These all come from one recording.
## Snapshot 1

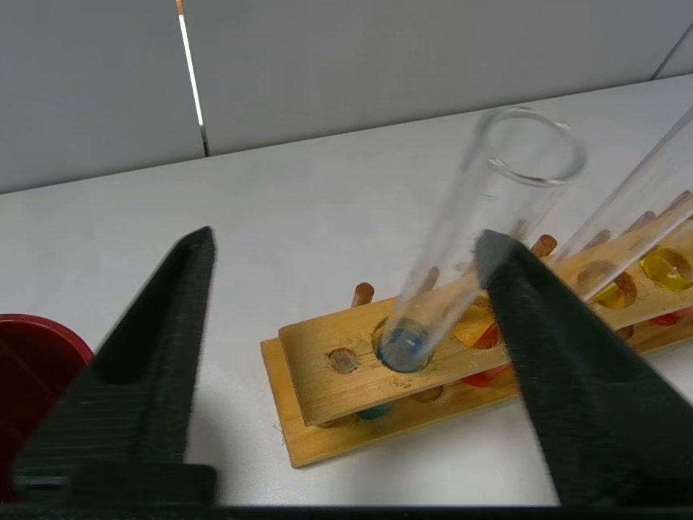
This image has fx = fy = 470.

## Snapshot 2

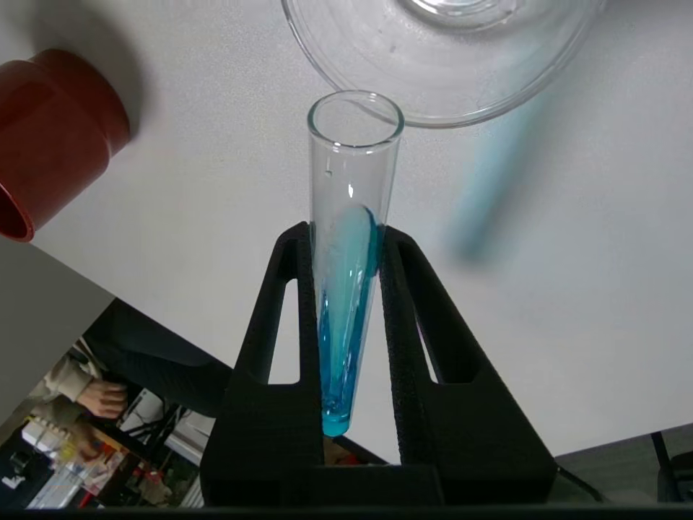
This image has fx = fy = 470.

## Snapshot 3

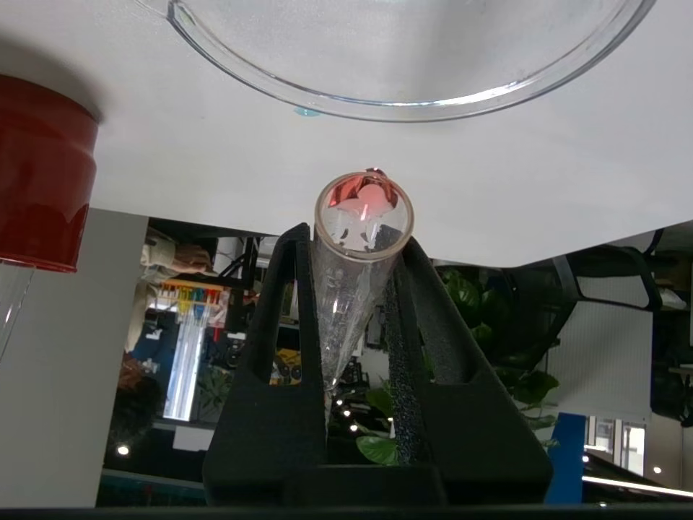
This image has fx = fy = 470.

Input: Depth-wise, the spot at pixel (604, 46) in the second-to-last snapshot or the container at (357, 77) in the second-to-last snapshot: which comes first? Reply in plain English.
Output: I'd say the spot at pixel (604, 46) in the second-to-last snapshot.
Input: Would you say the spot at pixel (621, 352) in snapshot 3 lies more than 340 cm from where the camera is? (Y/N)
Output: N
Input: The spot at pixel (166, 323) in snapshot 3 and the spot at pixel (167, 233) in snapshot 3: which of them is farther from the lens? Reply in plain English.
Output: The spot at pixel (166, 323) in snapshot 3 lies farther out.
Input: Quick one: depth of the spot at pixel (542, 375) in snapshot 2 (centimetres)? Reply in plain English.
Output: About 29.2 cm.
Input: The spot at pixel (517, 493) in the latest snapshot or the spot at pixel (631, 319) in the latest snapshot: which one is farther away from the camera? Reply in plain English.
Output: The spot at pixel (631, 319) in the latest snapshot sits farther back.
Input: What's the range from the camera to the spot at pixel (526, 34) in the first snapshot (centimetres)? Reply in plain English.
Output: Roughly 34.9 cm.
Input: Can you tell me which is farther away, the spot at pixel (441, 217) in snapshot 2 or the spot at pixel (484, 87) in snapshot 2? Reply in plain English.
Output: Looks like the spot at pixel (441, 217) in snapshot 2.
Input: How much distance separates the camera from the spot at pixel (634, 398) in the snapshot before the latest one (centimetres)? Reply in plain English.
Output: It's 27.1 cm away.
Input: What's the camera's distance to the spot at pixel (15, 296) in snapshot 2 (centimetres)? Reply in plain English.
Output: Approximately 64.5 cm.
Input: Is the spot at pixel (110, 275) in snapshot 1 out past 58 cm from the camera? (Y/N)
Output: N
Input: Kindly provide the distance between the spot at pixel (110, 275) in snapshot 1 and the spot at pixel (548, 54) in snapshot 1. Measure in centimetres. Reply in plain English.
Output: The distance is about 36.0 cm.
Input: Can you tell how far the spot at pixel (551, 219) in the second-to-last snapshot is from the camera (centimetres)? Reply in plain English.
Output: Around 21.1 cm.
